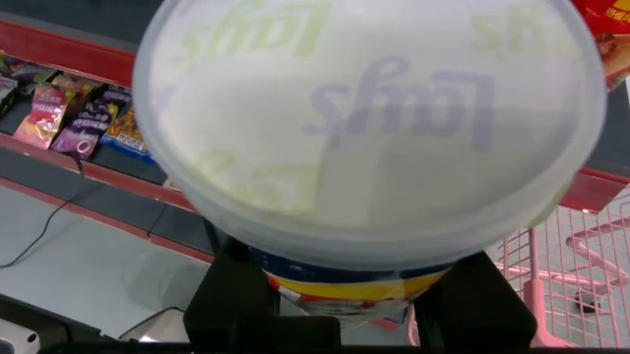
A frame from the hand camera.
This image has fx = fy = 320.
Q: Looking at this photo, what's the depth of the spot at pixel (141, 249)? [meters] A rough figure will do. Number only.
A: 1.16
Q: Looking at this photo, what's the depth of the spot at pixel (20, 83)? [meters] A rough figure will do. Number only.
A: 0.86
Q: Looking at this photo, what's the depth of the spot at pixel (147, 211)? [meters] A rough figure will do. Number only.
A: 1.13
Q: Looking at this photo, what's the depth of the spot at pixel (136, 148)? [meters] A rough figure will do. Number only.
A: 0.74
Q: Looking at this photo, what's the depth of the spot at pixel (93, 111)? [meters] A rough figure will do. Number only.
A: 0.82
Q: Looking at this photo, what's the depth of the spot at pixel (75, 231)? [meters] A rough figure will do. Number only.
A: 1.19
